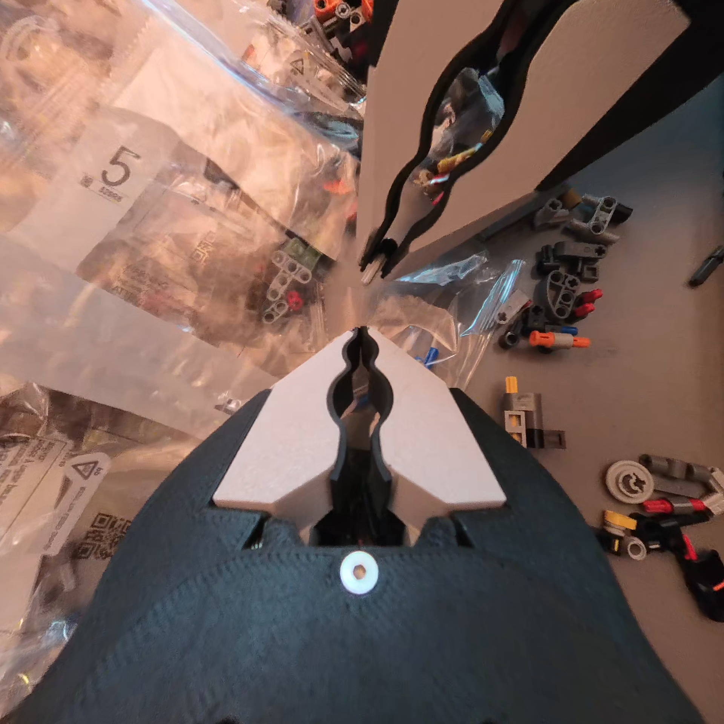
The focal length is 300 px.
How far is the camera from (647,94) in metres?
0.076

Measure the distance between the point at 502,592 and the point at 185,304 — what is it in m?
0.155

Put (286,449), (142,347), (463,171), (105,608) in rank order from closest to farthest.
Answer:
(105,608) → (286,449) → (463,171) → (142,347)

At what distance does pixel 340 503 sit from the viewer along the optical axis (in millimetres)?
142

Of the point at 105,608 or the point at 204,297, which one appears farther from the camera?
the point at 204,297

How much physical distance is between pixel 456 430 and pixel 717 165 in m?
0.225

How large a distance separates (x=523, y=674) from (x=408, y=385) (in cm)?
6.6

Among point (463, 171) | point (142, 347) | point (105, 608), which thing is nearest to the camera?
point (105, 608)

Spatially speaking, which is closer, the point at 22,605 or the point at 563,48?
the point at 563,48

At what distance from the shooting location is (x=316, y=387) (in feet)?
0.314

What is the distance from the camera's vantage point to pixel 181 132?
5.68 inches

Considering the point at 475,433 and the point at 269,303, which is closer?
the point at 475,433

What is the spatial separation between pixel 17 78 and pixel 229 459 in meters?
0.234

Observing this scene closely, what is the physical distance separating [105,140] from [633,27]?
203 mm

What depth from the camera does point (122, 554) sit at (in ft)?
0.181

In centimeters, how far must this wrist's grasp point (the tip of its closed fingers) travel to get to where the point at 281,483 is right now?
9.6

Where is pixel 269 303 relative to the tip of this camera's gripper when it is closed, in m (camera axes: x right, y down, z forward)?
(-0.047, -0.014, 0.001)

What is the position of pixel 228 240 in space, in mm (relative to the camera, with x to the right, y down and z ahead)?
(-63, -58, 144)

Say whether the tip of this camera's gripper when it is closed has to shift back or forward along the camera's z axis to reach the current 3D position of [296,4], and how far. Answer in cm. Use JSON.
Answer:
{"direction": "forward", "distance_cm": 4.1}

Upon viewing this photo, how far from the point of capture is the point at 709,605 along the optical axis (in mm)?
126

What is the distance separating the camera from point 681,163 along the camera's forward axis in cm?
16.6

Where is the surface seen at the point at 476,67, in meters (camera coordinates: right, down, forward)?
(0.035, -0.091, 0.094)

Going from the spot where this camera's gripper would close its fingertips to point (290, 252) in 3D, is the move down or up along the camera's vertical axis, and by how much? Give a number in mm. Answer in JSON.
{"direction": "up", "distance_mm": 40}

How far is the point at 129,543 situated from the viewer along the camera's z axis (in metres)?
0.057

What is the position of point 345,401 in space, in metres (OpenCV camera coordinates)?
(-0.006, 0.014, 0.107)

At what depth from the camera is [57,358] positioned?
0.410 ft
